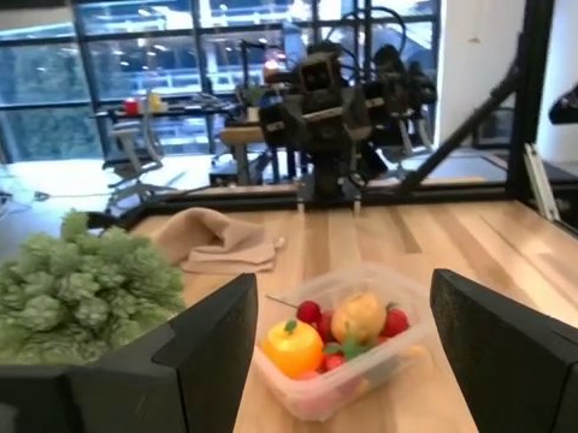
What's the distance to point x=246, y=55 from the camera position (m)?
It's 4.202 m away.
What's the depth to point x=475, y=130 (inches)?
Looks like 27.6 in.
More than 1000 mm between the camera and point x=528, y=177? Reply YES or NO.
NO
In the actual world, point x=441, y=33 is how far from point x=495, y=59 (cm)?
It comes to 69.0 cm.
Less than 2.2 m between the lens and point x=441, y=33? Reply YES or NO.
NO
